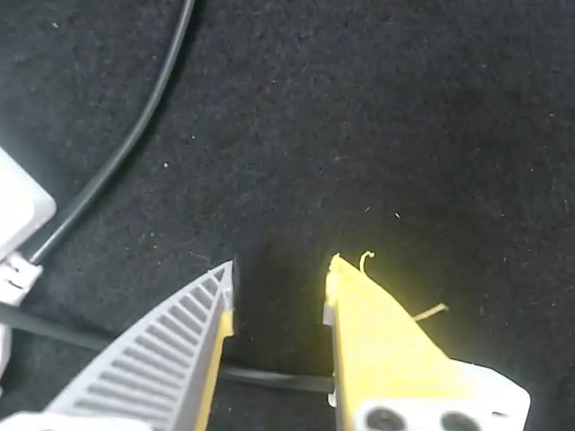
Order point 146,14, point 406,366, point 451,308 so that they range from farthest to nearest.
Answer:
point 451,308, point 146,14, point 406,366

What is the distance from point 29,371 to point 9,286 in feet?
0.087

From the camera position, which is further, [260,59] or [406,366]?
[260,59]

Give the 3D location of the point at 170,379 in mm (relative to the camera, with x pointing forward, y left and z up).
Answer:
(85, 22, -31)

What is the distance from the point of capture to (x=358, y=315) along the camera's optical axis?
0.103m

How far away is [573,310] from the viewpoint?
15.6 centimetres

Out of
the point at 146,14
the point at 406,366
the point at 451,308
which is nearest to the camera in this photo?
the point at 406,366

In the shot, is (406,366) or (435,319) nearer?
(406,366)

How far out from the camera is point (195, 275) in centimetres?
13.3

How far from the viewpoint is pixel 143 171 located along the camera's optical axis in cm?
12.9

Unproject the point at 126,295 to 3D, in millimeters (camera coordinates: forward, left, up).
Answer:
(129, 46, -23)

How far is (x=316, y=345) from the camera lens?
5.49 inches

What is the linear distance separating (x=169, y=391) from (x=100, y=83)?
3.40 inches

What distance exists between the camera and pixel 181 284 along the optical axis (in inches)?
5.19

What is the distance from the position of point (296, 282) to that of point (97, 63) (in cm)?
8.4

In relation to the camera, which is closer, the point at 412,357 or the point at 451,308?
the point at 412,357

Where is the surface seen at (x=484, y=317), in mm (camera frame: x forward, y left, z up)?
(150, -65, -33)

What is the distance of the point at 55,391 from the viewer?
127 mm

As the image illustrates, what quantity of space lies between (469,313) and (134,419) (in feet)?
0.368

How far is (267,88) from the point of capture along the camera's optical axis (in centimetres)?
13.4

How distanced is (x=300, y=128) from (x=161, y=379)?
8.2 cm

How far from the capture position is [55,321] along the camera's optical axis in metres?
0.124

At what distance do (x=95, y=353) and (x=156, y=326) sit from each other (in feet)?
0.136
